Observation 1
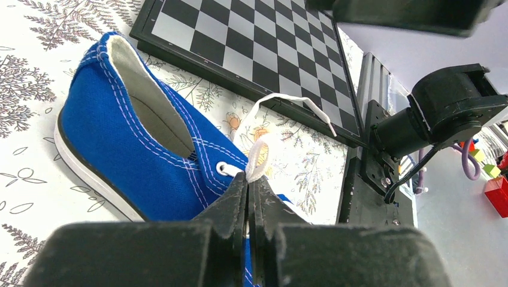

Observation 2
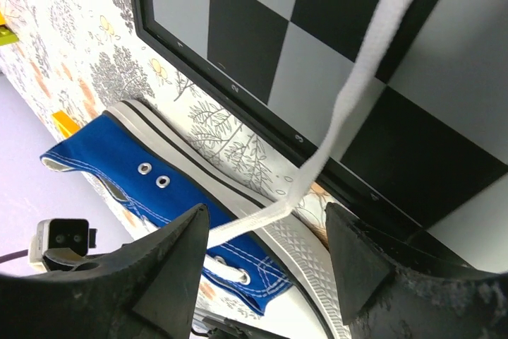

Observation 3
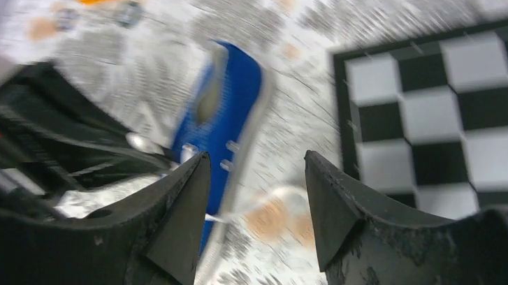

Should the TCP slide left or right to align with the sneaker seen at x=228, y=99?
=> Left.
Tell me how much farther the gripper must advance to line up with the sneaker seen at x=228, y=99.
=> 3.6 in.
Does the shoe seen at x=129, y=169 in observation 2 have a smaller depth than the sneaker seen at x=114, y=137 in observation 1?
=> No.
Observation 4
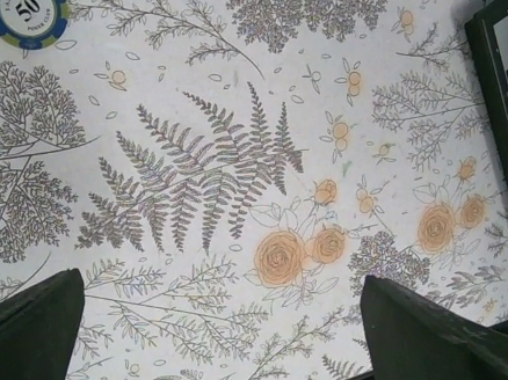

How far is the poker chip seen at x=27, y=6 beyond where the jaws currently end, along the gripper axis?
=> 6.5 in.
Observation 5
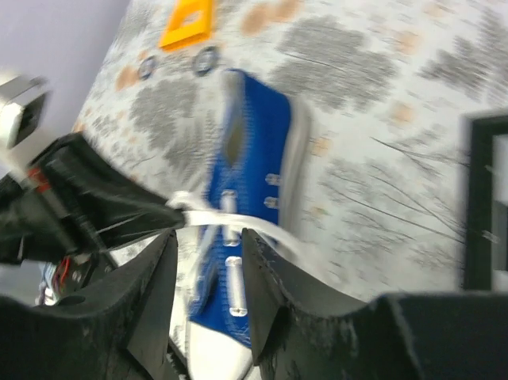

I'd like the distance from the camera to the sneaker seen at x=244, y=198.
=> 9.9 in.
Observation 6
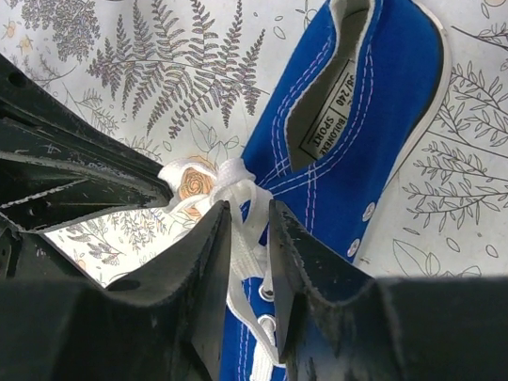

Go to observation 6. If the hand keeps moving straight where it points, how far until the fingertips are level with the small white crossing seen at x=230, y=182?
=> 0.5 in.
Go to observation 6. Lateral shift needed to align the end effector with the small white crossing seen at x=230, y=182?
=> 0.3 in to the left.
